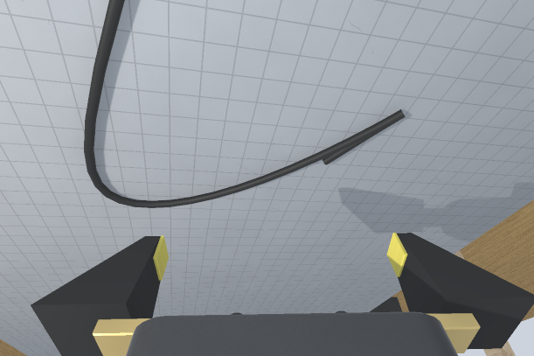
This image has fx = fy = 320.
Follow the gripper's pointing line: does it get within 2 inches of the spot at (447, 97)?
A: No
B: Yes
Answer: A
How far does the arm still need to advance before the fingertips are even with the spot at (447, 97)?
A: 3.9 inches
B: 6.7 inches
C: 11.5 inches
D: 19.8 inches
Answer: A
How far should the end effector advance along its axis to be level with the spot at (403, 98)?
A: 1.8 inches
B: 3.7 inches
Answer: B
Check whether the spot at (403, 98) lies right of the TCP.
A: No
B: Yes
Answer: B
